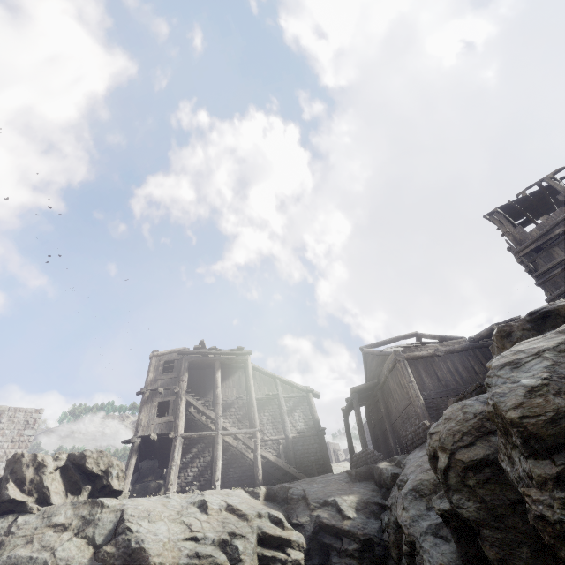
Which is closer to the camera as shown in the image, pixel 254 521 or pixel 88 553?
pixel 88 553

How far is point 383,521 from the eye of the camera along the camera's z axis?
10828 millimetres

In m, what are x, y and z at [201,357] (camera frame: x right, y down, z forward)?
(-5.79, 5.41, 20.25)

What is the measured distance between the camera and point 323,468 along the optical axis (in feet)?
63.2

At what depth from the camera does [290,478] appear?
715 inches

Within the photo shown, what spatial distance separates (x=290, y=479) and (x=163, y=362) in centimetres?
1136

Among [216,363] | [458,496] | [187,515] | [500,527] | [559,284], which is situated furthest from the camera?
[216,363]

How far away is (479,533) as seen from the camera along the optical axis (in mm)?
5137

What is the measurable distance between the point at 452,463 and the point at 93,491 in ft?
43.6

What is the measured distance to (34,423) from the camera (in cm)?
2195

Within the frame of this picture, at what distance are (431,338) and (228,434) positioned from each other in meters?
16.2

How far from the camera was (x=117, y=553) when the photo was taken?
8.85m

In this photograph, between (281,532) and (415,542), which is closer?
(415,542)

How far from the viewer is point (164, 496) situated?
12.2m

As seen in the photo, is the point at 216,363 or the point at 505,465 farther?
the point at 216,363

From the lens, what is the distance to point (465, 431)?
19.6 ft

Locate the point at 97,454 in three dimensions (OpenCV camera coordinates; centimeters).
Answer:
(-779, 724, 1191)

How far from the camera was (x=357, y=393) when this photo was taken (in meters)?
22.3

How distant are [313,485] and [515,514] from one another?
11.5 m

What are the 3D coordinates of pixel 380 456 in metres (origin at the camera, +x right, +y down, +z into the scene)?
(4.80, 8.57, 13.89)

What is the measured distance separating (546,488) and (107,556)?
38.9 ft

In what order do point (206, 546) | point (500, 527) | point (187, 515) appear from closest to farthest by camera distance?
point (500, 527) → point (206, 546) → point (187, 515)

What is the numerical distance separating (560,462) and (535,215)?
17.0 meters
